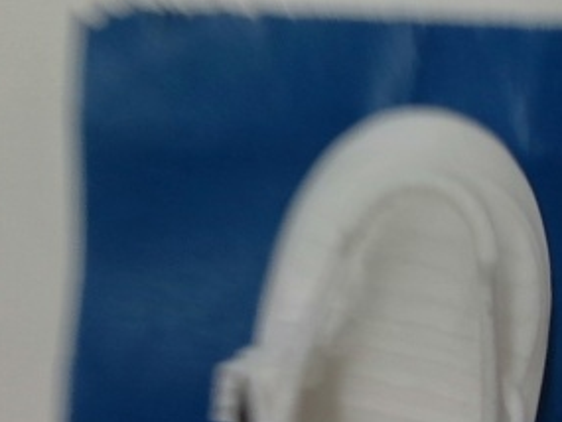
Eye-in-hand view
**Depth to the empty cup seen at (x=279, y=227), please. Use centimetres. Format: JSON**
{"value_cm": null}

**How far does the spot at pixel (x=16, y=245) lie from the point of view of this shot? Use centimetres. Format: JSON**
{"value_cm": 17.8}

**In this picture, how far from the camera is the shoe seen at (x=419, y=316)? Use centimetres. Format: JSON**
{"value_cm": 16.4}

